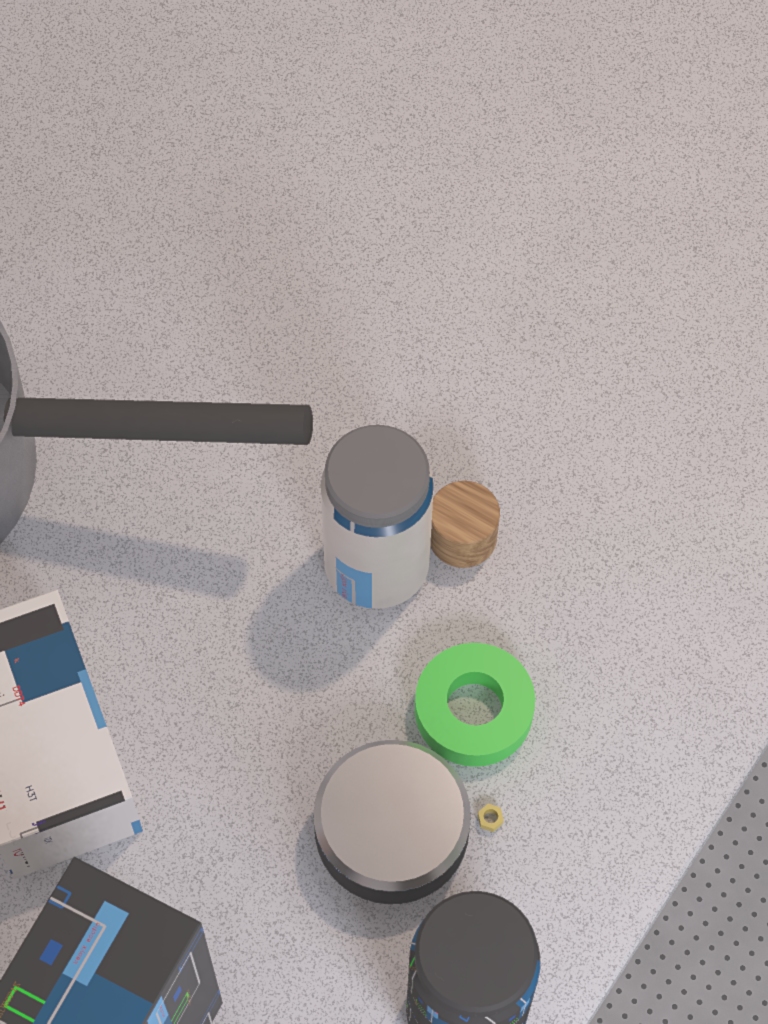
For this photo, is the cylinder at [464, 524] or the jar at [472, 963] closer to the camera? Pretty sure it's the jar.
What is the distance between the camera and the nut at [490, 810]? The depth is 1.22 m.
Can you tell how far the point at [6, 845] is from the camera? About 1.15 m from the camera.
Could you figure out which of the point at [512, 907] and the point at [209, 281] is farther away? It would be the point at [209, 281].
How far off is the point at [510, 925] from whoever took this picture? That's 1.06 m.
